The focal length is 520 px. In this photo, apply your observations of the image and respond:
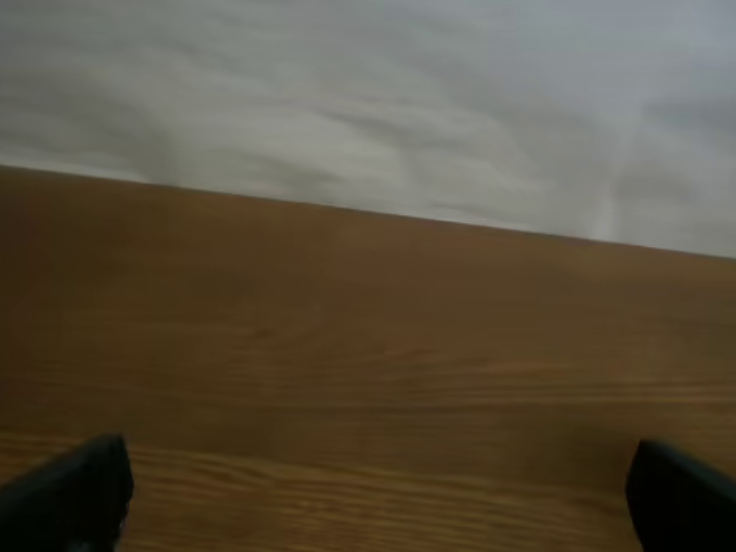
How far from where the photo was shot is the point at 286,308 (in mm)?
443

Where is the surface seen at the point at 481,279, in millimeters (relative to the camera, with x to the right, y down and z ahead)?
(115, 4, 523)

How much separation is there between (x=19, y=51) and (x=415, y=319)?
1.721ft

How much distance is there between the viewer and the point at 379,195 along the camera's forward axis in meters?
0.635

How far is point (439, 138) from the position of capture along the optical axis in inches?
23.47

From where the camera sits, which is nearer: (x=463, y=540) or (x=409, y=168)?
(x=463, y=540)

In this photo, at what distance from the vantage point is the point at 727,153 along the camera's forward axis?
58.3 cm

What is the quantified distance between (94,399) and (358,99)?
40.7 centimetres

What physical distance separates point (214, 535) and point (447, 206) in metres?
0.467

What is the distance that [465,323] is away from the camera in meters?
0.452

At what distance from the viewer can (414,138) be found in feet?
1.962

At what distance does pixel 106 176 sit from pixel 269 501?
511 mm

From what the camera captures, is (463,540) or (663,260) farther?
(663,260)

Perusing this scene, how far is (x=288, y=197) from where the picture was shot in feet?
2.107

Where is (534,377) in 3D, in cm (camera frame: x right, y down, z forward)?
(12.8, 7.8, 39.7)

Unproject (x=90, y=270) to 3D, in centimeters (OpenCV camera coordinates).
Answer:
(-24.7, -0.5, 46.1)

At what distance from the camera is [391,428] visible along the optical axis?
33.8cm

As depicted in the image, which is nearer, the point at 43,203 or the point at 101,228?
the point at 101,228

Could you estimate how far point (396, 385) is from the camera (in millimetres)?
374

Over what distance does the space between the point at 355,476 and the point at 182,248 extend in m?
0.310

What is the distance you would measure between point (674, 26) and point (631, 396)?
39.2cm

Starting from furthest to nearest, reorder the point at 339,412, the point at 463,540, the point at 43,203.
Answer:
the point at 43,203, the point at 339,412, the point at 463,540

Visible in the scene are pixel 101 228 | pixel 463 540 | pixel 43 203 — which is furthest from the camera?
pixel 43 203
